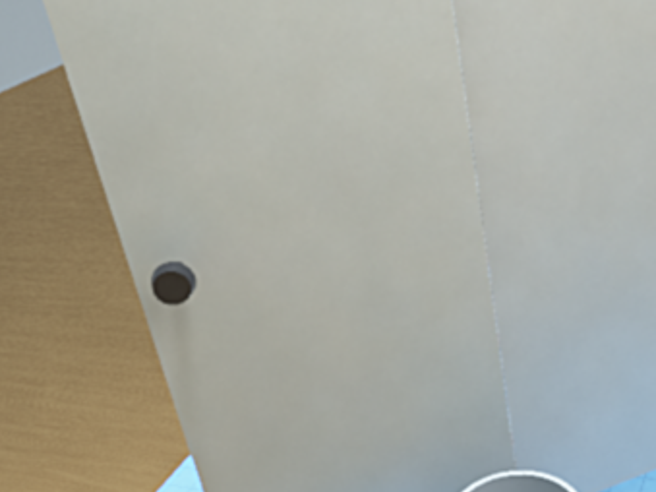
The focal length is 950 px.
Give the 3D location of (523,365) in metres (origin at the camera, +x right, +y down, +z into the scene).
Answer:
(0.142, 0.087, 0.680)

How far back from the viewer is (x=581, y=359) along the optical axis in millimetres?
692

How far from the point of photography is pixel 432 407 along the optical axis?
67.7cm

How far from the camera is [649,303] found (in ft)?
2.26

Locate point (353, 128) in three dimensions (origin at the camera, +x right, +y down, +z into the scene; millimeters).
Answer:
(16, -72, 588)

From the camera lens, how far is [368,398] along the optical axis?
2.204 feet

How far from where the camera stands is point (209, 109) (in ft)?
1.91

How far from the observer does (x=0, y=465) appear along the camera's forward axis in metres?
2.36

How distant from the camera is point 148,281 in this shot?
63.0 centimetres

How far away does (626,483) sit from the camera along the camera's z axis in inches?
29.49

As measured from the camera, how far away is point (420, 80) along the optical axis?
575mm

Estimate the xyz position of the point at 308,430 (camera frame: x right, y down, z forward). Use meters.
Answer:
(-0.013, 0.132, 0.682)
